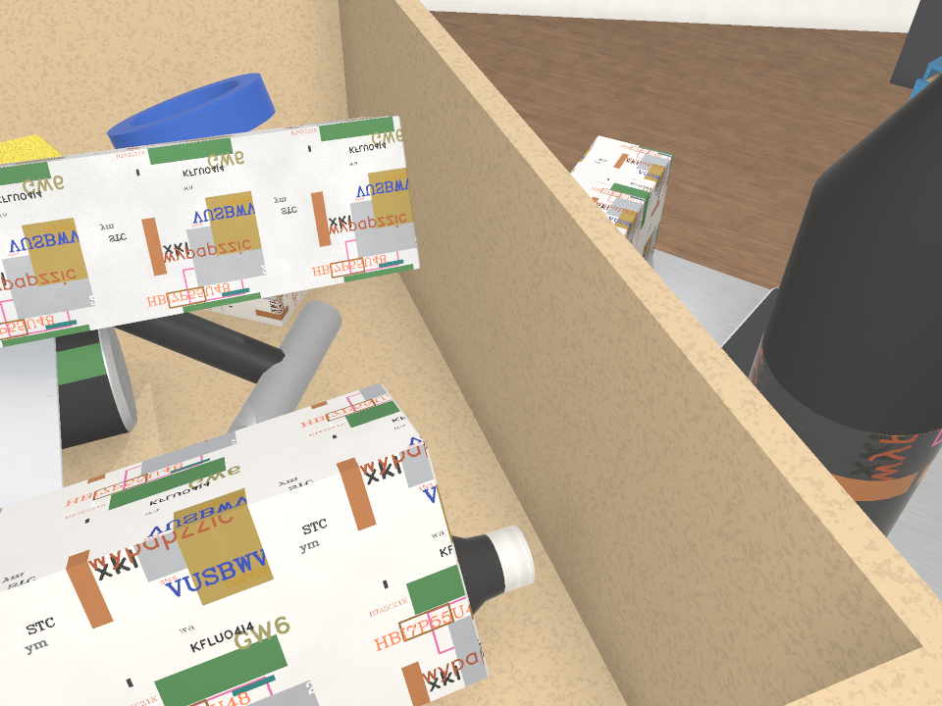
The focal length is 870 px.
Query: Guess how far point (736, 109) is from the lens.
Result: 109.9 inches.
Query: Guess how far point (238, 298) is from the lens.
Result: 15.1 inches.
Query: Guess how far point (522, 693) is from the lens.
Result: 16.9 inches.
Query: Guess how far point (328, 614) is from the lens.
Result: 11.1 inches.
Query: Guess how far point (139, 107) is from the lens.
Result: 25.0 inches.
Query: Guess how far point (228, 248) is from the lens.
Result: 14.8 inches.
